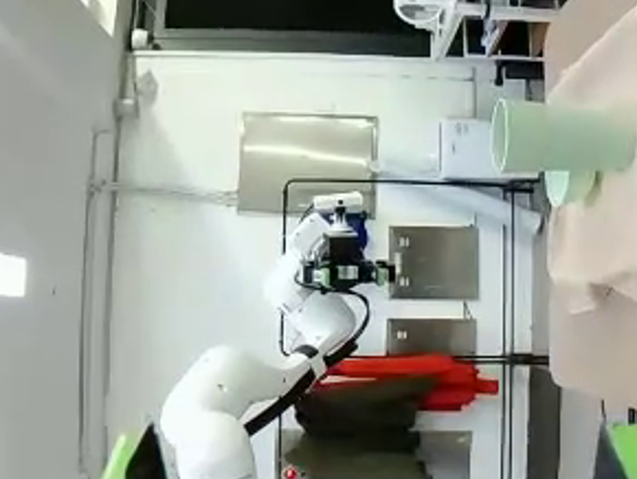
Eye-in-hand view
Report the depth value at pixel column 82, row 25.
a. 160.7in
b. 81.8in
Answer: a.
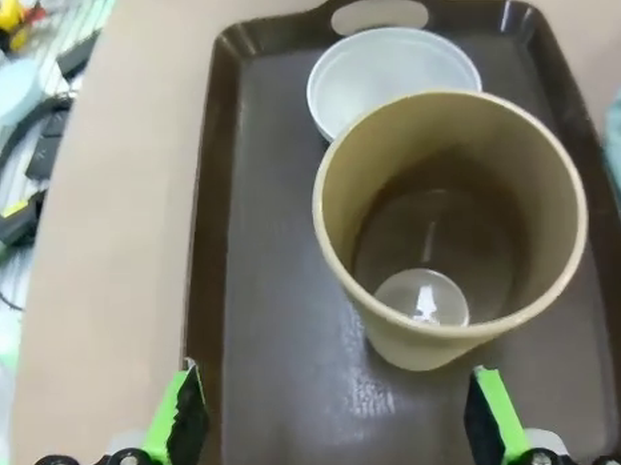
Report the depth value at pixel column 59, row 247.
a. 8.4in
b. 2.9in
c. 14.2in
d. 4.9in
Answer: c.
